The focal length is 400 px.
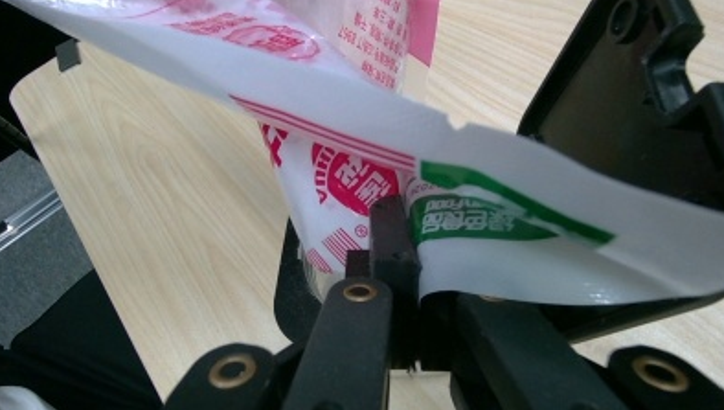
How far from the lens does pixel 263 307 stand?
0.232m

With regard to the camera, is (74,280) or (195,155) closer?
(195,155)

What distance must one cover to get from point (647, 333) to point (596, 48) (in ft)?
0.519

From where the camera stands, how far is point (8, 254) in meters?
1.092

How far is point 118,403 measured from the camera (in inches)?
12.54

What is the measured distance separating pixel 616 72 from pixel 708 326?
0.178m

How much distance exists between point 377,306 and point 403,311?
0.046 feet

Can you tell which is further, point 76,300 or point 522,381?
point 76,300

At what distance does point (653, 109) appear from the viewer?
0.063 m

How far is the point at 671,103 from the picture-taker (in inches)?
2.20

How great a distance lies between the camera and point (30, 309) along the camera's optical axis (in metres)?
0.996

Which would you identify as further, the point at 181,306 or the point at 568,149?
the point at 181,306

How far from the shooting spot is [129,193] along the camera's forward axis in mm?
296

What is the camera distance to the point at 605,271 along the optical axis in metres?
0.062

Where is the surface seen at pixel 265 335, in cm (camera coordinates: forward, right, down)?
(22.4, -5.4, 7.3)

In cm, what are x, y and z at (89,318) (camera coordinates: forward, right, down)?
(35.2, -23.9, 10.0)

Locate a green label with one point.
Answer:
(495, 225)
